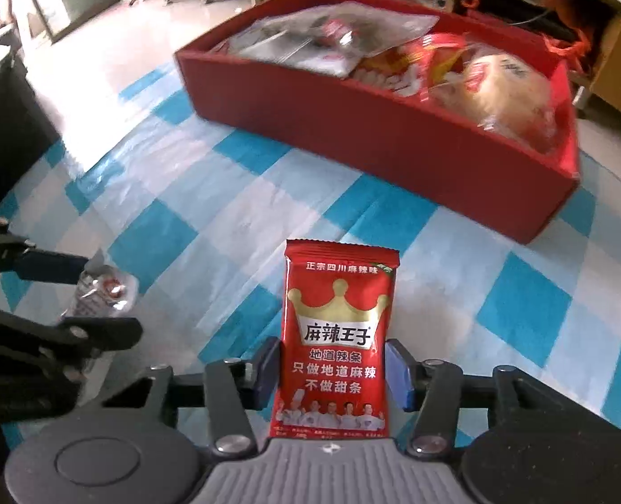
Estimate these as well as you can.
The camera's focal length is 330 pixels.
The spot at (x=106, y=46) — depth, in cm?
About 116.0 cm.
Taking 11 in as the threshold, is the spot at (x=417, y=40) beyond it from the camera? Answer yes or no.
no
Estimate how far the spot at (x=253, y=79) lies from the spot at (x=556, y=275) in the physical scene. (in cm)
Looks like 23.6 cm.
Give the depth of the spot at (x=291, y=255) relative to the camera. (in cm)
Roughly 14.9 cm from the viewpoint.
